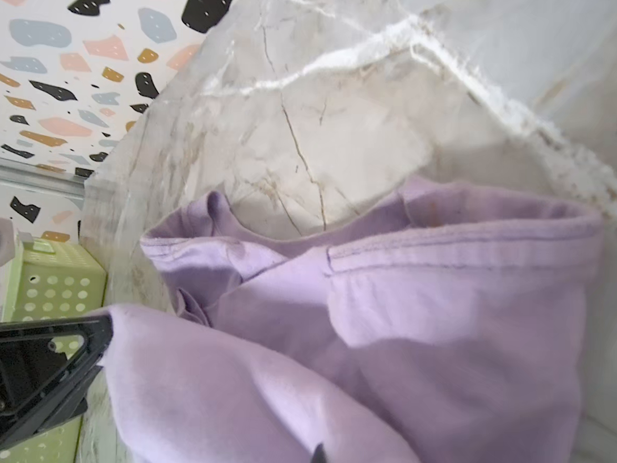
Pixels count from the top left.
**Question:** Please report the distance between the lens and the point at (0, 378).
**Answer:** The camera is 8.5 in from the point at (0, 378).

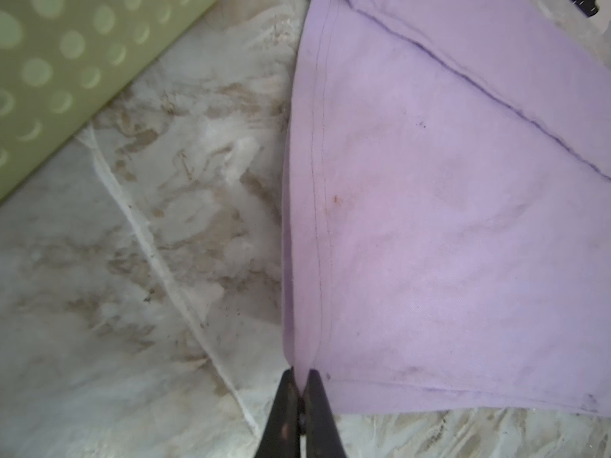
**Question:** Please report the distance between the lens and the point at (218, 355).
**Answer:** The camera is 4.9 in from the point at (218, 355).

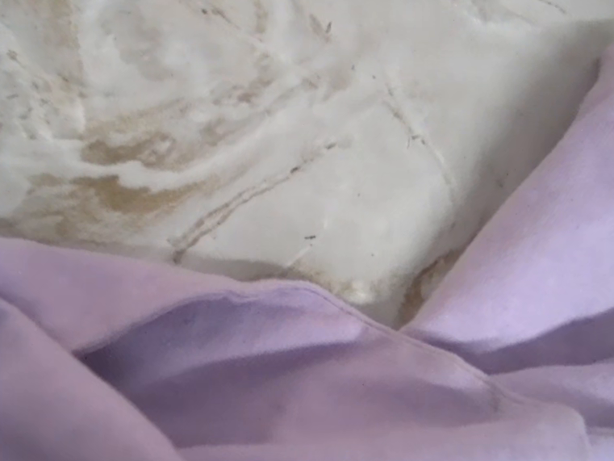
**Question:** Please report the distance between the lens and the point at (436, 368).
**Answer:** The camera is 4.8 in from the point at (436, 368).

